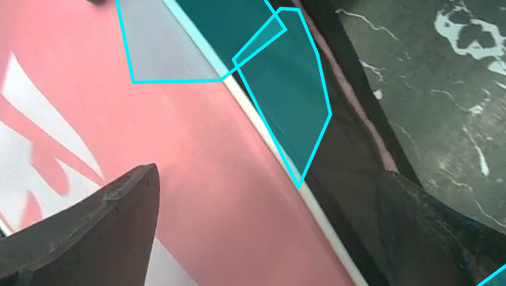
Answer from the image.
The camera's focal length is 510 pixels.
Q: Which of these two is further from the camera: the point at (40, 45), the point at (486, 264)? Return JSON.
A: {"estimate": "point at (40, 45)"}
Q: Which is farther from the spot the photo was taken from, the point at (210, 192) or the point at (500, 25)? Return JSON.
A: {"estimate": "point at (500, 25)"}
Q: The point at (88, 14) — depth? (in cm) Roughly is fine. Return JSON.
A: {"estimate_cm": 17}
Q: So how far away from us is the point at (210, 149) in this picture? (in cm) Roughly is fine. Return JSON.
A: {"estimate_cm": 16}
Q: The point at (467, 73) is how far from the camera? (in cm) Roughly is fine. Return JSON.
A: {"estimate_cm": 29}
